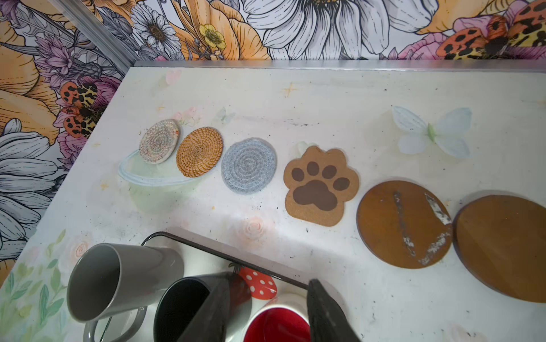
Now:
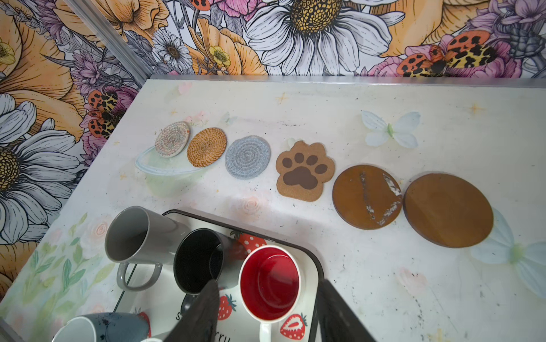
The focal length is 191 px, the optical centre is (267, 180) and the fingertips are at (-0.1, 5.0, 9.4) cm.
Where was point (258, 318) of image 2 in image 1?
out of view
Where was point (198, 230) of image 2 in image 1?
[184, 280]
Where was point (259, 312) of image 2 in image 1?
out of view
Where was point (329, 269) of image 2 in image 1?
[355, 318]
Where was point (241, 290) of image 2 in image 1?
out of view
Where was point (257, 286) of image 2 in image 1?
[263, 339]
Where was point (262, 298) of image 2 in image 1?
out of view
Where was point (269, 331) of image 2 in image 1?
out of view
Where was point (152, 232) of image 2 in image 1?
[127, 277]
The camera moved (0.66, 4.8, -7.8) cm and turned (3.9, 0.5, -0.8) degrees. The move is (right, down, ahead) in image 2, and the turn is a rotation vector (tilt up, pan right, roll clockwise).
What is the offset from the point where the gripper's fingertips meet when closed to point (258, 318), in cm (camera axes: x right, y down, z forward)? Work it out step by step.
In image 1: out of view, so can't triangulate
Depth by eye ≈ 23.4 cm
Right of the camera ≈ -1.0 cm
Down from the camera ≈ 15.7 cm
Offset = (right, down, depth) − fingertips = (-1.0, 15.7, 23.4) − (-0.1, 5.0, 9.4) = (-0.9, 10.7, 14.0) cm
Between the fingers? no
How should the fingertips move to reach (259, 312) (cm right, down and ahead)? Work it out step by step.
In image 1: out of view, so can't triangulate
Depth by eye ≈ 25.5 cm
Right of the camera ≈ -1.1 cm
Down from the camera ≈ 16.3 cm
Offset = (right, down, depth) − fingertips = (-1.1, 16.3, 25.5) − (-0.1, 5.0, 9.4) = (-1.0, 11.3, 16.1) cm
Between the fingers? no
